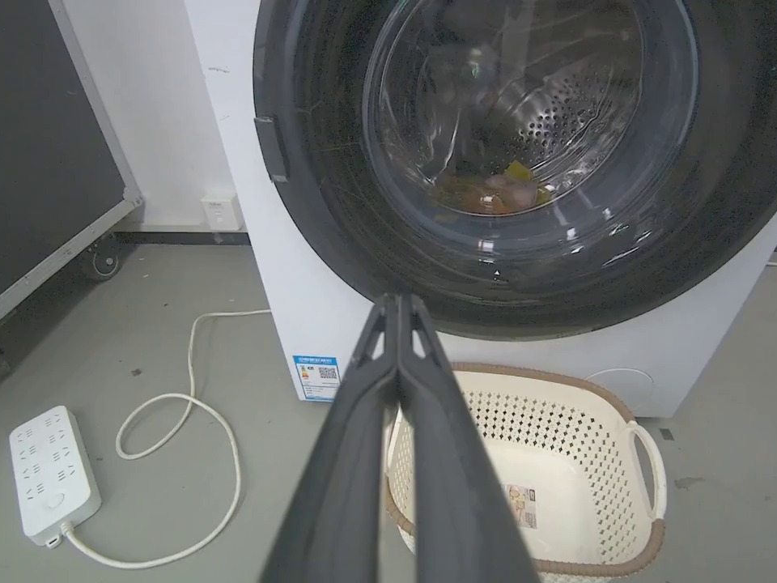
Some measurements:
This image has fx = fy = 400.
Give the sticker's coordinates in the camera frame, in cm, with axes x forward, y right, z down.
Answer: 61.8, -14.0, 13.2
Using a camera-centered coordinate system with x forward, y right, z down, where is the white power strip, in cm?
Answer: 56.4, -51.5, 31.7
